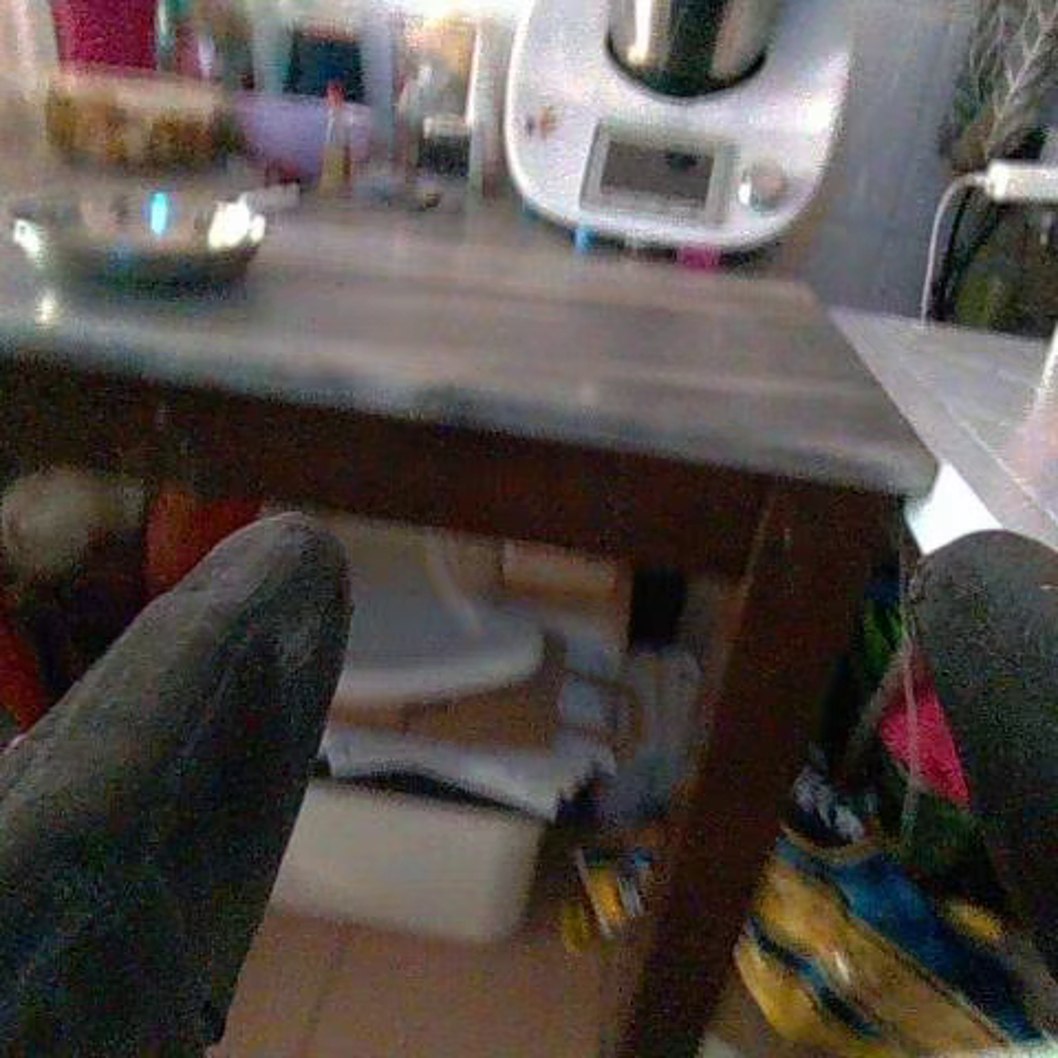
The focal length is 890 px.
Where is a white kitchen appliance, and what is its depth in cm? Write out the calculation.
Position in the image: (713, 170)
Edges: (505, 125), (838, 125)
Size in the image = 838 - 505 = 333 px
Real size ≈ 27.8 cm
Distance = focal length * real size / size in the image = 890 * 27.8 / 333 = 74.3 cm
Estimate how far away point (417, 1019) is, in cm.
83.7
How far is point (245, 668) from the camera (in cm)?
7.2
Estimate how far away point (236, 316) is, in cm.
45.8
